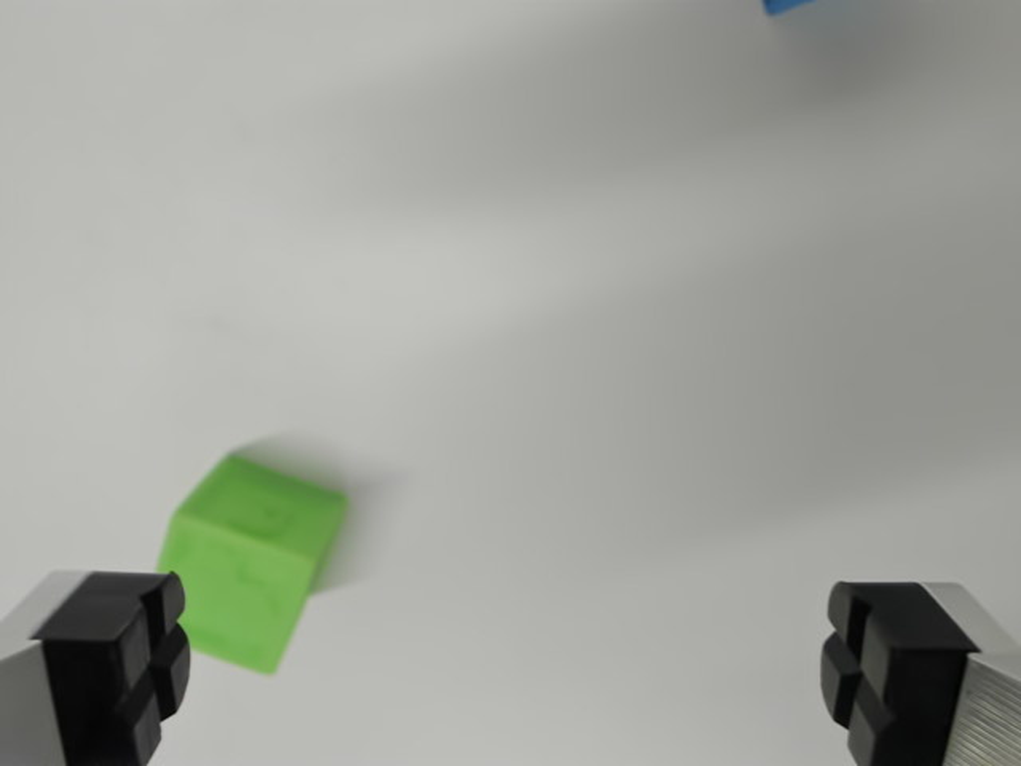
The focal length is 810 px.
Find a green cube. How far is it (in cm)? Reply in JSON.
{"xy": [249, 538], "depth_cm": 30.3}
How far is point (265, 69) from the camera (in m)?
0.300
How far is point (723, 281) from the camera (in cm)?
31.9
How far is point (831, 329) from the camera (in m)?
0.324
